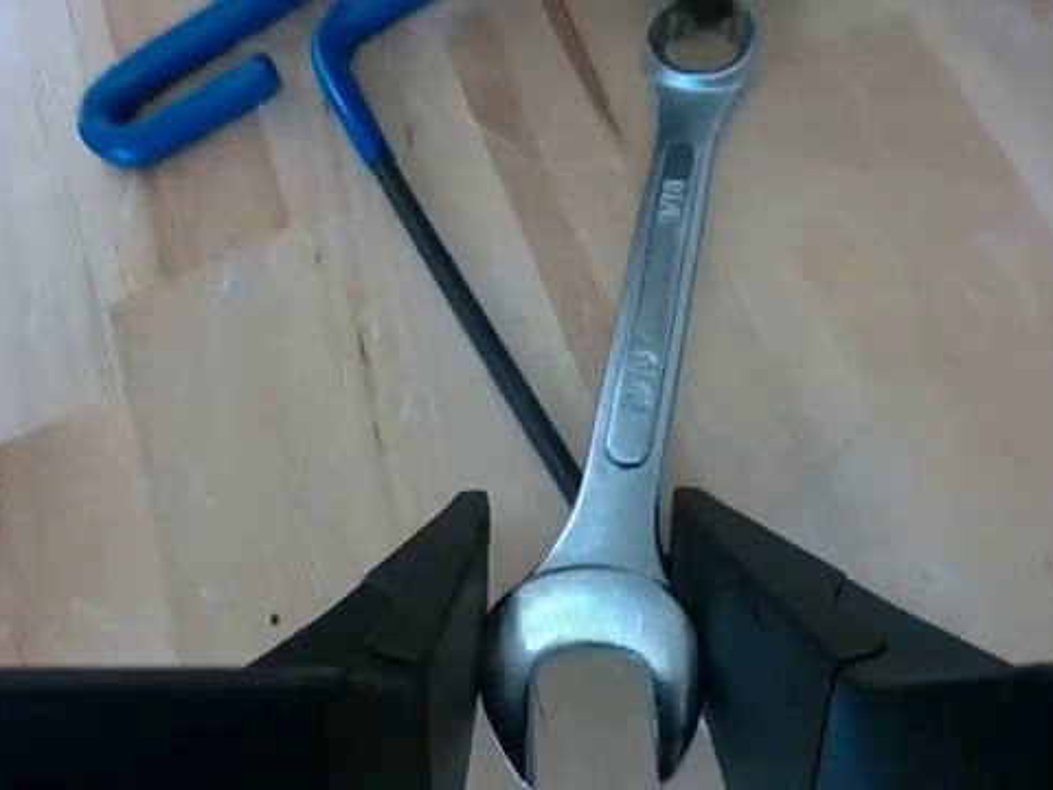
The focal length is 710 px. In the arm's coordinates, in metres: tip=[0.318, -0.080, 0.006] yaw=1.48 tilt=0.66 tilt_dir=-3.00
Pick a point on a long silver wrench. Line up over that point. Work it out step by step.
Long silver wrench: pixel (643, 376)
Where the gripper would land: (592, 524)
Error right in the image ≈ 0.010 m
Error up in the image ≈ 0.025 m
Image right, in the arm's axes = (cos(yaw), sin(yaw)) = (cos(1.48), sin(1.48)) = (0.091, 0.996)
Image up, in the arm's axes = (-sin(yaw), cos(yaw)) = (-0.996, 0.091)
Move = error right × image right + error up × image up = 0.010 × (0.091, 0.996) + 0.025 × (-0.996, 0.091) = (-0.024, 0.012) m
New position = tip + move = (0.318, -0.080) + (-0.024, 0.012) = (0.294, -0.068) m
Length of the move = √((-0.024)² + 0.012²) = 0.027 m
Lined up before moving (within 0.02 m)? 0.027 ≥ 0.02, so no
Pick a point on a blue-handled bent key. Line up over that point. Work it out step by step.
Blue-handled bent key: pixel (180, 108)
Where the gripper would land: (592, 524)
Error right in the image ≈ -0.086 m
Error up in the image ≈ 0.092 m
Image right, in the arm's axes = (cos(yaw), sin(yaw)) = (cos(1.48), sin(1.48)) = (0.091, 0.996)
Image up, in the arm's axes = (-sin(yaw), cos(yaw)) = (-0.996, 0.091)
Move = error right × image right + error up × image up = -0.086 × (0.091, 0.996) + 0.092 × (-0.996, 0.091) = (-0.099, -0.077) m
New position = tip + move = (0.318, -0.080) + (-0.099, -0.077) = (0.219, -0.157) m
Length of the move = √((-0.099)² + (-0.077)²) = 0.125 m
Lined up before moving (within 0.02 m)? 0.125 ≥ 0.02, so no
